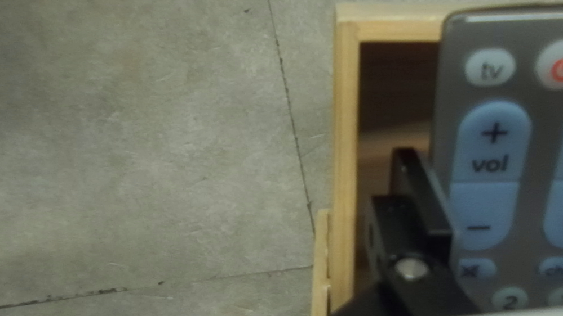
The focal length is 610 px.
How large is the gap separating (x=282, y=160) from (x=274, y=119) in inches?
0.92

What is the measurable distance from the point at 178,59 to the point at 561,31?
0.736 ft

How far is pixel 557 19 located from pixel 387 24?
0.134ft

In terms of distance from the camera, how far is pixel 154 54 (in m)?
0.31

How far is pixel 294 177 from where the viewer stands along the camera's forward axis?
331mm

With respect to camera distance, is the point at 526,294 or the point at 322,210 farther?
the point at 322,210

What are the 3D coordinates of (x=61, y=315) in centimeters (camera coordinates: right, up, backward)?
(-13.6, -9.8, -37.7)

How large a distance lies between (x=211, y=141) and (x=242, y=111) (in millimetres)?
25

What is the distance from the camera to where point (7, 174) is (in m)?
0.35

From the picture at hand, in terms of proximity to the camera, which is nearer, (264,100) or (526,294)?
(526,294)

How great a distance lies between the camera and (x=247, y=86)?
12.40 inches

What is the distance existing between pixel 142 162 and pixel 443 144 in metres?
0.23

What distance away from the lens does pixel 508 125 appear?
128 millimetres

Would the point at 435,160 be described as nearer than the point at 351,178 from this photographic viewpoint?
Yes

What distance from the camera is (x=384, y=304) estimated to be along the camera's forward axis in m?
0.11

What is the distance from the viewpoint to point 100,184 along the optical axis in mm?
343

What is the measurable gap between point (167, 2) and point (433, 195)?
8.36 inches

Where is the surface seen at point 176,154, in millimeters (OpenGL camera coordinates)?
(-57, 2, -332)

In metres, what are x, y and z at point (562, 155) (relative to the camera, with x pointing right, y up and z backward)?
(0.061, 0.001, -0.130)

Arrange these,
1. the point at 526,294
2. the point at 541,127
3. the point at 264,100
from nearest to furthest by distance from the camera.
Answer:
the point at 541,127 < the point at 526,294 < the point at 264,100

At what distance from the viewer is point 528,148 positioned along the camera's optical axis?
0.13 meters

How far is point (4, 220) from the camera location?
357 millimetres

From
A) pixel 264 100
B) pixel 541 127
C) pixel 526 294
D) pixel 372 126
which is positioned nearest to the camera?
pixel 541 127
